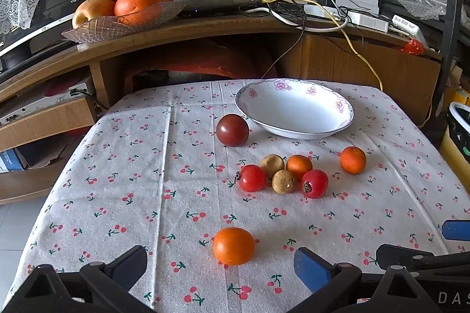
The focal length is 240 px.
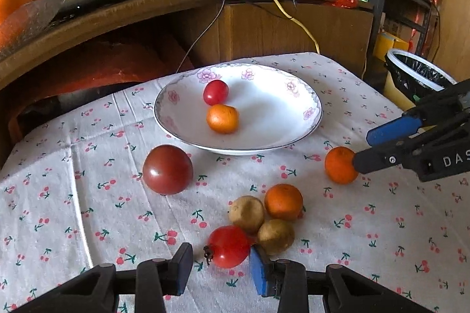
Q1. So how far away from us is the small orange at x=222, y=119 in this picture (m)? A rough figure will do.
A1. Approximately 0.23 metres.

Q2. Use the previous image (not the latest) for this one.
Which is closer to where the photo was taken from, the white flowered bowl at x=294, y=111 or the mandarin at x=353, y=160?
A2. The mandarin is nearer.

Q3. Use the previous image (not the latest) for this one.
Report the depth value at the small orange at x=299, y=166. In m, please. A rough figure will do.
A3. I'd say 0.25 metres.

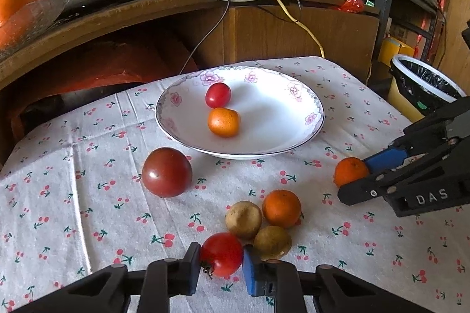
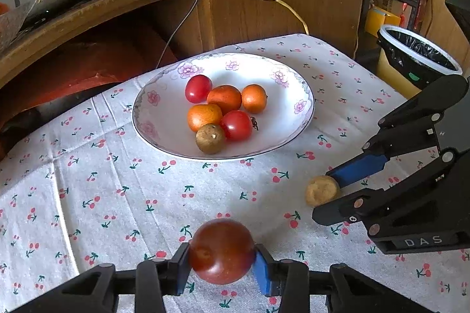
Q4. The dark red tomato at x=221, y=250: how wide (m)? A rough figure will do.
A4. 0.04 metres or so.

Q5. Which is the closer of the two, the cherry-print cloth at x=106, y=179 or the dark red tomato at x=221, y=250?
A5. The dark red tomato is the nearer one.

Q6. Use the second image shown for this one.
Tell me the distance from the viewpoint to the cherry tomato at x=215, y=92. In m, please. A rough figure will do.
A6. 0.27 metres.

